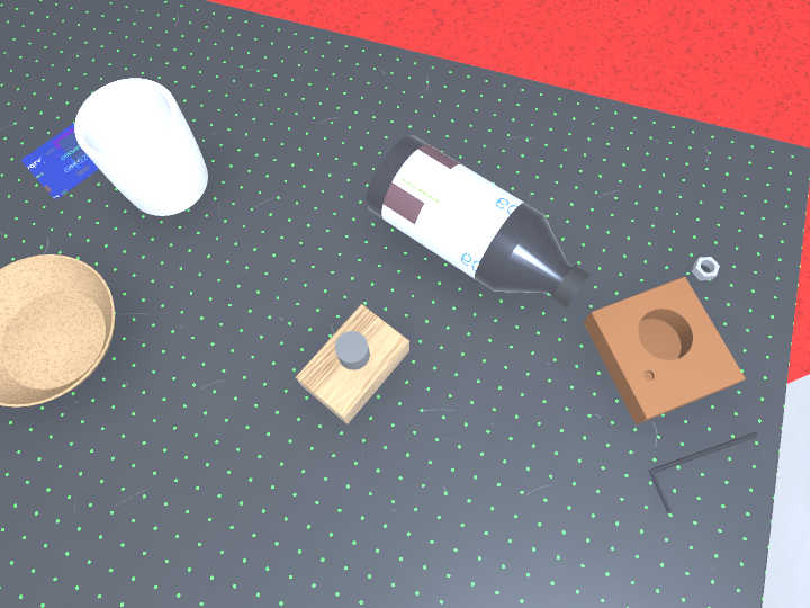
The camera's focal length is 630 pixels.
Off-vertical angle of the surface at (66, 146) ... 90°
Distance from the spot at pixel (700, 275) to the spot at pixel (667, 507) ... 18 cm
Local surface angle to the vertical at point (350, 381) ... 90°
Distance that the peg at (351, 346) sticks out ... 2 cm
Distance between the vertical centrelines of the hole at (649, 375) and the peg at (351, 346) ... 21 cm
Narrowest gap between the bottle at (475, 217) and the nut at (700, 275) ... 9 cm
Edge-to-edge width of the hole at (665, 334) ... 4 cm
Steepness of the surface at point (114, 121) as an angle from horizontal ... 89°
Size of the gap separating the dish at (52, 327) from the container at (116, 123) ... 6 cm
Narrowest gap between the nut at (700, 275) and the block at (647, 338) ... 2 cm
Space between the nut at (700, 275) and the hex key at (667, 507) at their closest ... 12 cm
